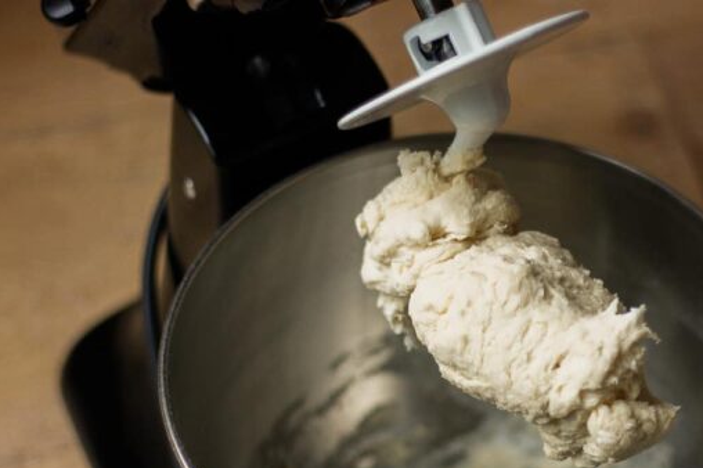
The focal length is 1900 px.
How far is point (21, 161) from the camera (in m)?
0.98
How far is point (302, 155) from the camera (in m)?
0.80
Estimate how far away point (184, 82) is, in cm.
77.4
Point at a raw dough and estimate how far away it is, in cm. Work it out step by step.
Position in the image: (509, 312)
Edges: (385, 190), (648, 445)
Apparent size = sqrt((648 - 385)^2 + (445 - 190)^2) = 366 px
Real size: about 13.2 cm
Distance = focal length * real size / apparent size = 1900 * 13.2 / 366 = 68.5 cm
